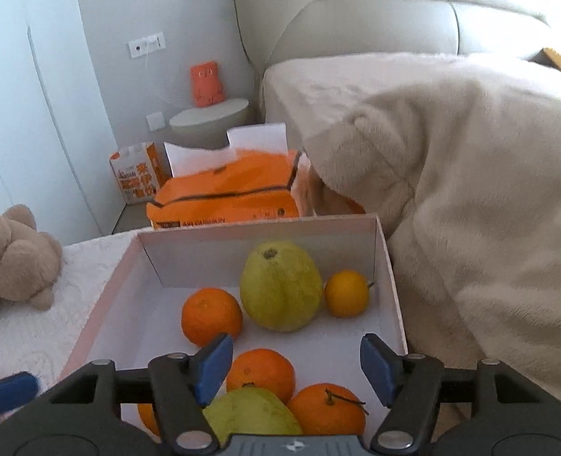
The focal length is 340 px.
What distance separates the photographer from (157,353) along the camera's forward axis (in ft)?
0.80

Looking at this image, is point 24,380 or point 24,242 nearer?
point 24,380

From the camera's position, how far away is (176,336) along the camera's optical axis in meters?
0.26

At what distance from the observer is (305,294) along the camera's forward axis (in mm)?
221

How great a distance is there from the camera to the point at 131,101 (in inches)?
57.28

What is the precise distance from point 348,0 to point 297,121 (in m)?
0.90

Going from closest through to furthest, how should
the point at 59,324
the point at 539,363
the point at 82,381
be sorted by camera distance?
1. the point at 82,381
2. the point at 539,363
3. the point at 59,324

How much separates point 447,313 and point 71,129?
4.640 ft

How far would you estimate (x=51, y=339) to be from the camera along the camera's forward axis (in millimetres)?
270

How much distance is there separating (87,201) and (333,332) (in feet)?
4.26

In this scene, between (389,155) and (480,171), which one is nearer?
(480,171)

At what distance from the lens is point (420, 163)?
0.22 metres

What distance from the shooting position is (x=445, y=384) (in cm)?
7.7

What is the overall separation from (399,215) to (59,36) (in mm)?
1485

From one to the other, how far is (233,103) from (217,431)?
1424mm

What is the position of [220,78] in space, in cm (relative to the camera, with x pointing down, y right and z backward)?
(-68.4, -27.6, -143.4)

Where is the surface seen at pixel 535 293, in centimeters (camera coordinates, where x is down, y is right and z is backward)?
(2.7, 11.5, -12.1)

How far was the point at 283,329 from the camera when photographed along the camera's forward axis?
9.02 inches

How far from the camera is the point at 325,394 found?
6.55 inches

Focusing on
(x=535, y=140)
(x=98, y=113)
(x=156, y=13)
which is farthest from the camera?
(x=98, y=113)

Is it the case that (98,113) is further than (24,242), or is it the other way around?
(98,113)

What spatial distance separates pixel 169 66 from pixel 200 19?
0.854ft

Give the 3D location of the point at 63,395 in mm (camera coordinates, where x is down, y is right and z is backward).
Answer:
(39, -54, -64)
